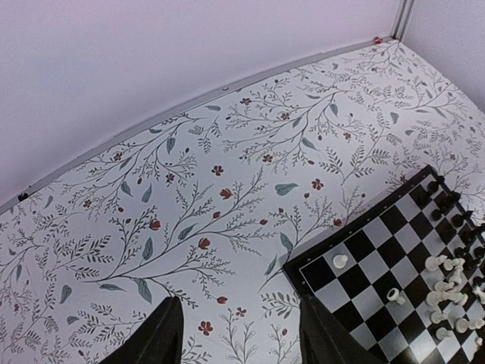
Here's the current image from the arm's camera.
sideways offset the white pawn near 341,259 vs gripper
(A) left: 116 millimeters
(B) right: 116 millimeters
B

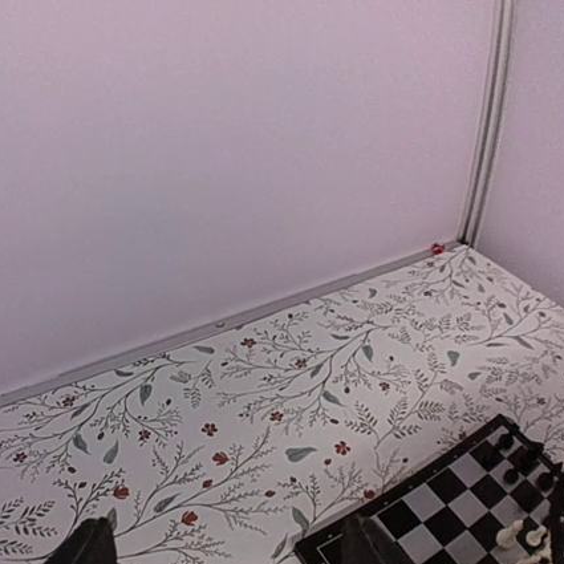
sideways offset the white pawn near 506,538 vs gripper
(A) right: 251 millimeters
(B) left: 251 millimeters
A

